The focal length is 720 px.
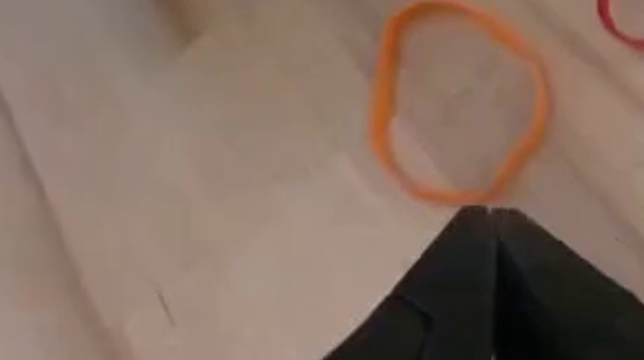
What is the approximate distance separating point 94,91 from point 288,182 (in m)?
0.096

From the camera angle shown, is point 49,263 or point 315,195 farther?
point 49,263

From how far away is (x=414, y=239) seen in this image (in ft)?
0.642

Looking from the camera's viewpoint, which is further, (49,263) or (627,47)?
(49,263)

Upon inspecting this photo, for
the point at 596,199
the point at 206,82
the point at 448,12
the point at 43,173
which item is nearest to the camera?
the point at 596,199

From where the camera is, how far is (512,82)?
7.62 inches

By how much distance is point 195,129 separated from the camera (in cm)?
24.5

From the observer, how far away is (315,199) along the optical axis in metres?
0.215

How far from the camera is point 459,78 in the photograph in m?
0.202

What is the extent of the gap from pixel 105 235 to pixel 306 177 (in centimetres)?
7.6

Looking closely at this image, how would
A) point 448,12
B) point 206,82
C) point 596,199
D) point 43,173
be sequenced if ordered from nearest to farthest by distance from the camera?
1. point 596,199
2. point 448,12
3. point 206,82
4. point 43,173

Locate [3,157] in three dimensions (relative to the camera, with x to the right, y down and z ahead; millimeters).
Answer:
(-117, -9, 287)

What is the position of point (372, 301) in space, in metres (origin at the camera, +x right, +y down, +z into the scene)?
(0.015, 0.033, 0.197)

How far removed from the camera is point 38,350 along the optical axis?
25.1 centimetres

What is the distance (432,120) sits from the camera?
203mm

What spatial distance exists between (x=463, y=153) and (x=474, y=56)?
0.097ft

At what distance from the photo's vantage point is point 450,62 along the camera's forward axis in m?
0.205

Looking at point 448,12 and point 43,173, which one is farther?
point 43,173

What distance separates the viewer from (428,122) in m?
0.203

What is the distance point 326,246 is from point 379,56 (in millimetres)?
59

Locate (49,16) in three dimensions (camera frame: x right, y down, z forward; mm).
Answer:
(-107, -66, 299)
